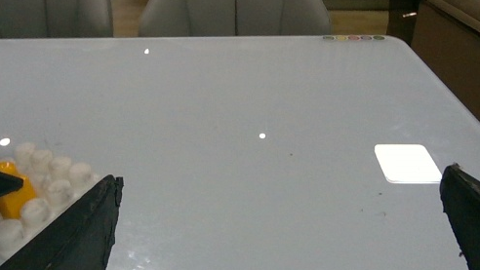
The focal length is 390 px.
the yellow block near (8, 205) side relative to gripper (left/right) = left
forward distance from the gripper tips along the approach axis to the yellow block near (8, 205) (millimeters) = 201
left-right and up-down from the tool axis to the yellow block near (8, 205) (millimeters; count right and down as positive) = [-234, 222]
